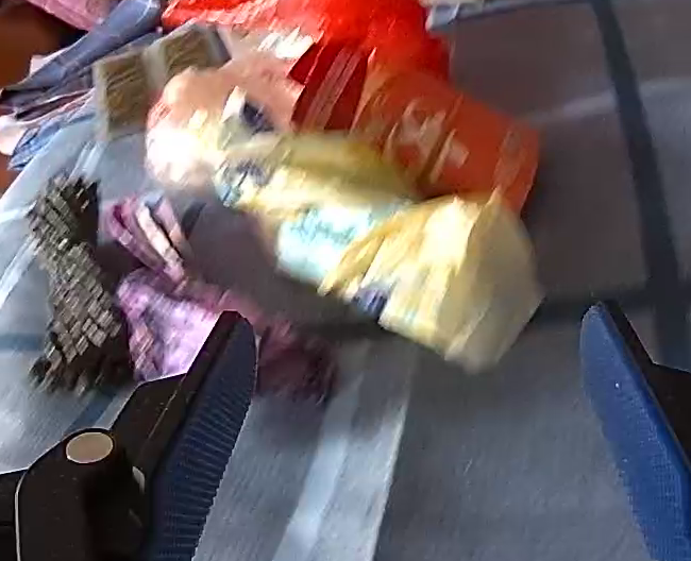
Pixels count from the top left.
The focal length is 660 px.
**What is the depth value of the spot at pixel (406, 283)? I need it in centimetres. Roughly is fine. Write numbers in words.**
Seventeen centimetres.

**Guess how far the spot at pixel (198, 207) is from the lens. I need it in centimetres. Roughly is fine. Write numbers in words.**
Thirty-two centimetres.

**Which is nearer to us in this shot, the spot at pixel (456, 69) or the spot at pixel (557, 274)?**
The spot at pixel (557, 274).

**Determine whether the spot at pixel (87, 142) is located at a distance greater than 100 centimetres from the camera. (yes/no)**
No.

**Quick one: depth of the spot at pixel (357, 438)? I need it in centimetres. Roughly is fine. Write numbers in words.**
Nineteen centimetres.

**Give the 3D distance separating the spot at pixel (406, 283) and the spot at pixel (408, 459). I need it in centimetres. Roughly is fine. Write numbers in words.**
Five centimetres.

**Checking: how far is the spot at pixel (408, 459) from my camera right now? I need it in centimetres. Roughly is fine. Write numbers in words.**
Eighteen centimetres.

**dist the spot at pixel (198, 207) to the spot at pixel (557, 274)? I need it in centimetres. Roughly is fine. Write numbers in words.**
Eighteen centimetres.

